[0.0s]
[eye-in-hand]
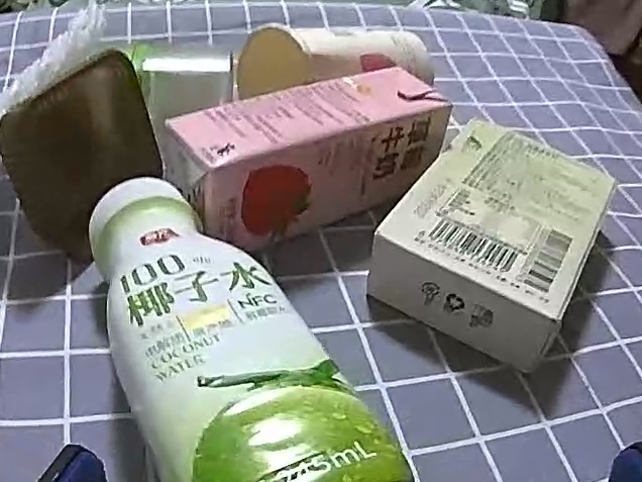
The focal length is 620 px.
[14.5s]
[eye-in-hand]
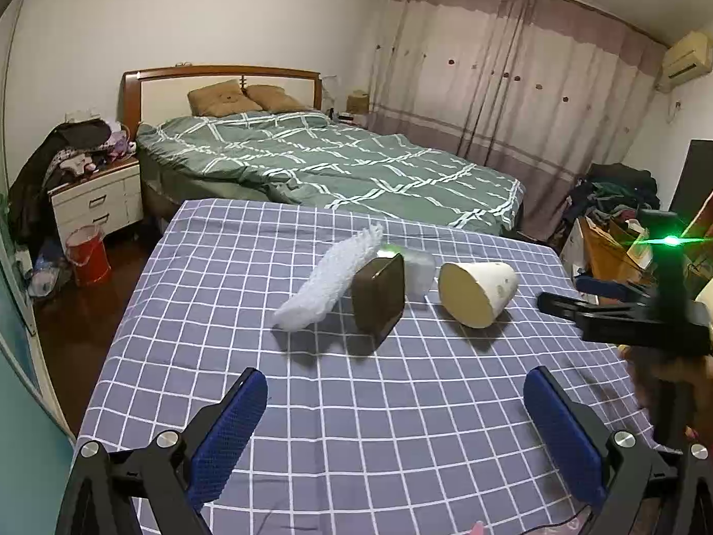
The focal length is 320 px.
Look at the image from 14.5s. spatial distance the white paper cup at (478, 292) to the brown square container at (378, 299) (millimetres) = 110
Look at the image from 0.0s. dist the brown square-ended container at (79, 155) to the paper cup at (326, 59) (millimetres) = 114
